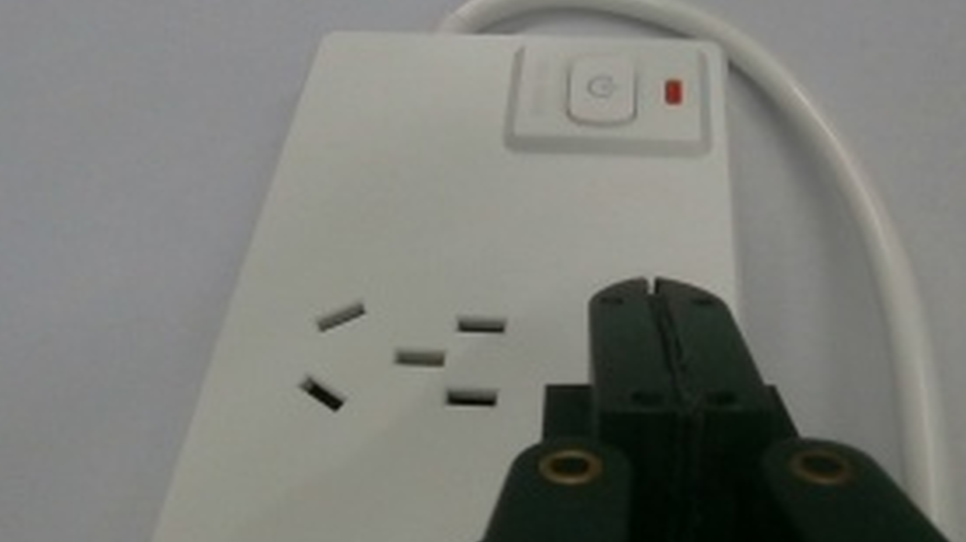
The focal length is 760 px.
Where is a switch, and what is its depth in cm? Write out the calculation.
Position in the image: (600, 96)
Opposite edges: (568, 90), (631, 90)
Apparent span = 631 - 568 = 63 px
True span ≈ 1.2 cm
Depth = focal length × true span / apparent span = 760 × 1.2 / 63 = 14.5 cm
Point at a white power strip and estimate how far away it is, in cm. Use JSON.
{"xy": [407, 236], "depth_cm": 13.3}
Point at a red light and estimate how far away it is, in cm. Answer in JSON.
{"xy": [677, 96], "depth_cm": 14.8}
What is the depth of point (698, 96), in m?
0.147
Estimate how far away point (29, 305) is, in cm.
15.7
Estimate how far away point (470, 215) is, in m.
0.135
